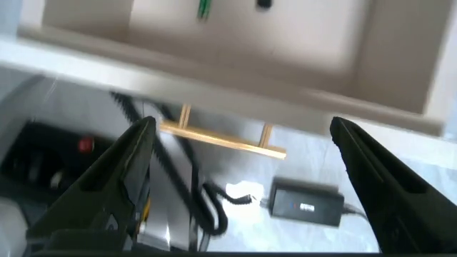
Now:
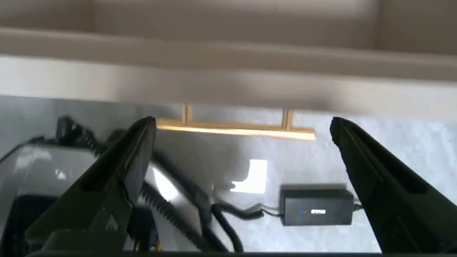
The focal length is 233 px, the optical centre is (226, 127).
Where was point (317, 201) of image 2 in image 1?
[308, 197]
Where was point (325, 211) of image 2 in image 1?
[314, 208]
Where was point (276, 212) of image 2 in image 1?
[265, 202]
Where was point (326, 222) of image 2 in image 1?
[314, 220]
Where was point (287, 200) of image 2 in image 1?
[278, 191]
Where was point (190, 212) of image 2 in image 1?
[185, 164]
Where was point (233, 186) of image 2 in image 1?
[228, 169]
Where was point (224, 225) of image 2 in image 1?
[213, 200]
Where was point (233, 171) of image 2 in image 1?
[230, 154]
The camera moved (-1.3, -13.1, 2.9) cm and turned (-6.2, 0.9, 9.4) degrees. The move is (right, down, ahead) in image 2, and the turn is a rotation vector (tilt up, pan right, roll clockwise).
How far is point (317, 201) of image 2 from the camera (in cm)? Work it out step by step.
In image 1: (308, 197)
Lens distortion: small
Without the rotation = (308, 197) rotated by (6.2, -0.9, -9.4) degrees = (310, 157)
Shift in y = 157 − 201 = -44 px
Pixels from centre = 157 − 127 = 30 px
Depth = (focal length × move down − pixels from centre × move ahead) / shift = (233 × (-13.1) − 30 × 2.9) / (-44) = (-3052.3 − 87) / (-44) = -3139.3 / (-44) = 71.3 cm
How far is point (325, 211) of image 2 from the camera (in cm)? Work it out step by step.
In image 1: (314, 208)
Lens distortion: small
Without the rotation = (314, 208) rotated by (6.2, -0.9, -9.4) degrees = (317, 166)
Shift in y = 166 − 211 = -45 px
Pixels from centre = 166 − 127 = 39 px
Depth = (focal length × move down − pixels from centre × move ahead) / shift = (233 × (-13.1) − 39 × 2.9) / (-45) = (-3052.3 − 113.1) / (-45) = -3165.4 / (-45) = 70.3 cm
